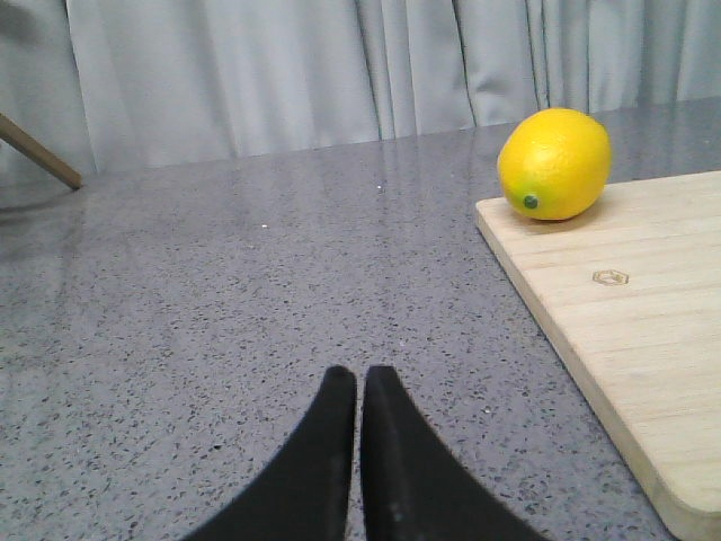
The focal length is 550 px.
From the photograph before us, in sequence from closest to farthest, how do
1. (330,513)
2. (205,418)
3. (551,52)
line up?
(330,513) → (205,418) → (551,52)

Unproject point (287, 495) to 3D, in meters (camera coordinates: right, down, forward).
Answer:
(-0.009, 0.031, 0.070)

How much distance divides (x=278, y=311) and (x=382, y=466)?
0.26 m

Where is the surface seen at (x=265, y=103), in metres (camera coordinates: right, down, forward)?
(-0.122, -0.184, 0.707)

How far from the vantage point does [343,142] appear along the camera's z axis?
2.376 ft

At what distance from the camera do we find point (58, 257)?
46.8 cm

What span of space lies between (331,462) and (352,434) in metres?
0.01

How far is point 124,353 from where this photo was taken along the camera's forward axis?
313 mm

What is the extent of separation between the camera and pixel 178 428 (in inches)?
9.81

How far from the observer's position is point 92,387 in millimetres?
287

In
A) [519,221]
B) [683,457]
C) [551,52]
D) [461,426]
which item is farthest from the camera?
[551,52]

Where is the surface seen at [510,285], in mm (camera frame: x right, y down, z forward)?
(89, 22, 329)

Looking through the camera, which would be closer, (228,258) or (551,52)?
(228,258)

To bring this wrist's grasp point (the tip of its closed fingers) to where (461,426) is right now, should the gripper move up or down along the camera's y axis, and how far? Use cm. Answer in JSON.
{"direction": "down", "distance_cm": 4.0}

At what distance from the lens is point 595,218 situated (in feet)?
1.17

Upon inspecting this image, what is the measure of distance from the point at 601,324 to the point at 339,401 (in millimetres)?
190

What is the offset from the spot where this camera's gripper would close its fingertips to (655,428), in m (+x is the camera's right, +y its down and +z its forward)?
(0.100, 0.028, 0.073)

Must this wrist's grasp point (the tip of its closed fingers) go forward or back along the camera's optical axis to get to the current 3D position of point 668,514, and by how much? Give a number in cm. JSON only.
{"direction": "forward", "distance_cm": 5.4}

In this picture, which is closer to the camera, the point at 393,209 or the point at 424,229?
the point at 424,229

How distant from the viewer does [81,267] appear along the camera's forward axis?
440mm

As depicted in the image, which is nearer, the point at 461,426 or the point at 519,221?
the point at 461,426

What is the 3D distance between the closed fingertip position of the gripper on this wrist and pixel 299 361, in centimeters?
17.3

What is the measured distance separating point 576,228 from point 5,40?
2.193 ft

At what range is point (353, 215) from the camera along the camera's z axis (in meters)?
0.47

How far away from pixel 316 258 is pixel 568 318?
0.637 ft

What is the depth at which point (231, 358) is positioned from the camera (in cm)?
29.5

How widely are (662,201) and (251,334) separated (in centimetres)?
28.0
